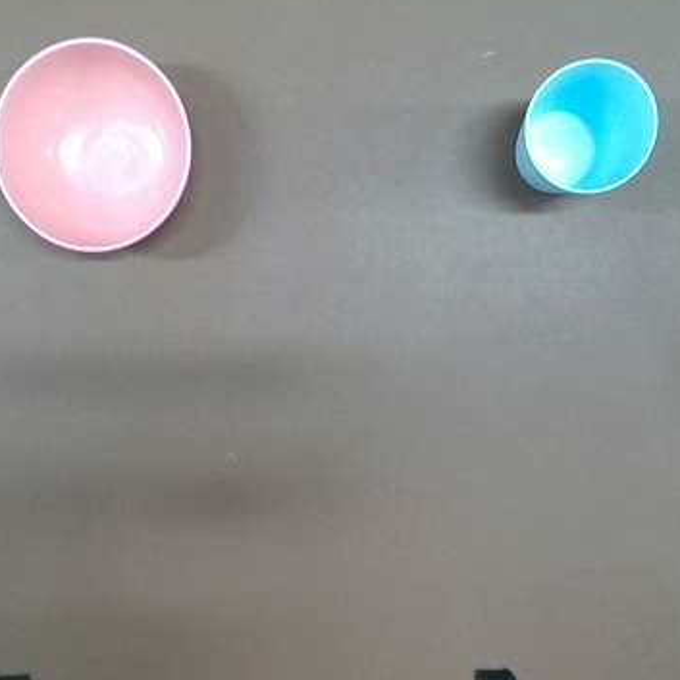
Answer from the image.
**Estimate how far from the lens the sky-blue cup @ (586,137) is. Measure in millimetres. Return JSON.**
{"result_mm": 502}

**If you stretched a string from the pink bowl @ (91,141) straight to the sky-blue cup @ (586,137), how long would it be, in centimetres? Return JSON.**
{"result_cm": 34}

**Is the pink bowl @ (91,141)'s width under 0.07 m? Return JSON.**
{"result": false}

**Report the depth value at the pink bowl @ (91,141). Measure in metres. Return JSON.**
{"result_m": 0.52}

